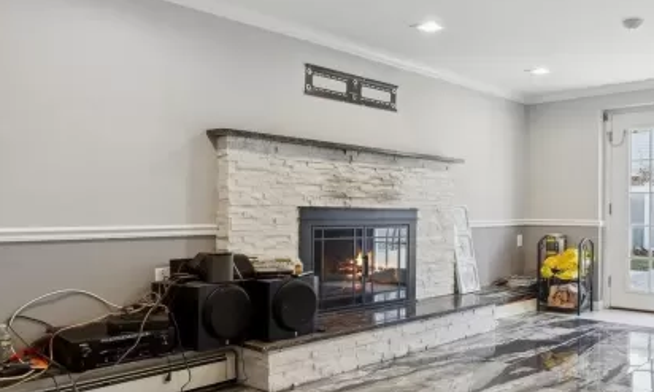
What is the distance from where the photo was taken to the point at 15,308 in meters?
3.31

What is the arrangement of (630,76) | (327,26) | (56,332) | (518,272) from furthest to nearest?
(518,272) > (630,76) > (327,26) > (56,332)

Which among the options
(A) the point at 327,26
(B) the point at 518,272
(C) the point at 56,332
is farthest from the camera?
(B) the point at 518,272

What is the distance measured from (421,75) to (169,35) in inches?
96.4

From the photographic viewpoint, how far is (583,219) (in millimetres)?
6314

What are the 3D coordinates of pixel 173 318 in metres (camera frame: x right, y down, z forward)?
(-0.84, 0.68, 3.50)

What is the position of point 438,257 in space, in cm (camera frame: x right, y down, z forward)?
(102, 56, 539)

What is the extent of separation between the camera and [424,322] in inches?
176

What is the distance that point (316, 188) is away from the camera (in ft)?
14.5

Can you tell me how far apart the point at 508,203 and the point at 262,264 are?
3584mm

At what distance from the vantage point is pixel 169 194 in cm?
384

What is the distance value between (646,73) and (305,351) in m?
4.21

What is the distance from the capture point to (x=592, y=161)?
624 cm

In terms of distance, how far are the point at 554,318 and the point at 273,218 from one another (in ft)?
10.2

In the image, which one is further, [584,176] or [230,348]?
[584,176]

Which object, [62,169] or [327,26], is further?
[327,26]

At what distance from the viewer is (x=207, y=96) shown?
13.3 feet

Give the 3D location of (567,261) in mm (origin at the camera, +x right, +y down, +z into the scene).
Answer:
(2449, 661, 5927)

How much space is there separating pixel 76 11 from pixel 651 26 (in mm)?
3655

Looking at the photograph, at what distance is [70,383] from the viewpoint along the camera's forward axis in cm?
302

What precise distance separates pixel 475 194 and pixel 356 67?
1981 millimetres

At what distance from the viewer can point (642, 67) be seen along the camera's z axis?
17.2 feet

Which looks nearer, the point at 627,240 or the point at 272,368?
the point at 272,368
